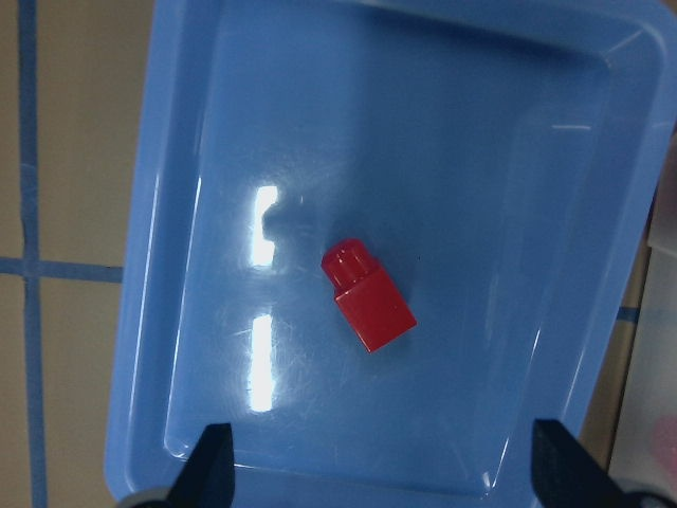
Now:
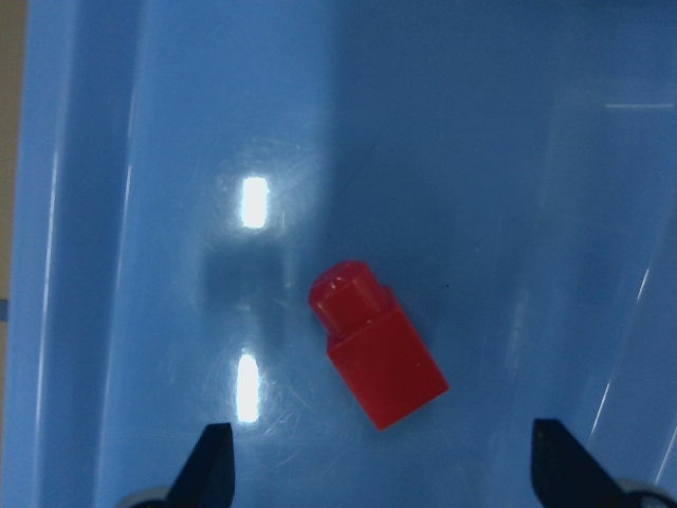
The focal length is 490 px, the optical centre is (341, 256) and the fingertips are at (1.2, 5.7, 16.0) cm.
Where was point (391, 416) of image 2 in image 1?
[378, 342]
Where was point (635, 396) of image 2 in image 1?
[556, 337]
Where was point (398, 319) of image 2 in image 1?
[381, 276]
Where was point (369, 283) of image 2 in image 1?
[362, 253]
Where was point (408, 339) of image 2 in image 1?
[389, 290]
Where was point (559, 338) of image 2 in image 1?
[501, 296]
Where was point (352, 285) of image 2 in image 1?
[351, 254]
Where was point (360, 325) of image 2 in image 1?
[355, 281]
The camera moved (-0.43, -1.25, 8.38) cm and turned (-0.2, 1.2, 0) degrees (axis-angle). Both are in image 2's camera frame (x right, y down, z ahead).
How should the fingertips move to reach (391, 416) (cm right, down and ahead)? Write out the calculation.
In image 1: (378, 342)
Lens distortion: small
Corrected for the turn = (378, 342) rotated by (0.2, -1.2, 0) degrees = (368, 340)
Shift in y = 340 − 416 = -76 px
Pixels from centre = 340 − 256 = 84 px
Depth = (focal length × move down − pixels from centre × move ahead) / shift = (490 × (-1.25) − 84 × 8.38) / (-76) = (-612.5 − 703.92) / (-76) = -1316.42 / (-76) = 17.3 cm
Right of the camera = (x − centre x) × depth / focal length = (391 − 341) × 17.3 / 490 = 1.8 cm
Down from the camera = (y − centre y) × depth / focal length = (416 − 256) × 17.3 / 490 = 5.6 cm
Offset = (right, down, depth) − fingertips = (1.8, 5.6, 17.3) − (1.2, 5.7, 16.0) = (0.6, -0.1, 1.3) cm
Between the fingers? maybe
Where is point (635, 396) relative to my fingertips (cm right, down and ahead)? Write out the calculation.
In image 1: (556, 337)
Lens distortion: small
Corrected for the turn = (556, 337) rotated by (0.2, -1.2, 0) degrees = (544, 335)
Shift in x = 544 − 635 = -91 px
Pixels from centre = 544 − 341 = 203 px
Depth = (focal length × move right − pixels from centre × move ahead) / shift = (490 × (-0.43) − 203 × 8.38) / (-91) = (-210.7 − 1701.14) / (-91) = -1911.84 / (-91) = 21.0 cm
Right of the camera = (x − centre x) × depth / focal length = (635 − 341) × 21.0 / 490 = 12.6 cm
Down from the camera = (y − centre y) × depth / focal length = (396 − 256) × 21.0 / 490 = 6.0 cm
Offset = (right, down, depth) − fingertips = (12.6, 6.0, 21.0) − (1.2, 5.7, 16.0) = (11.4, 0.3, 5.0) cm
Between the fingers? no
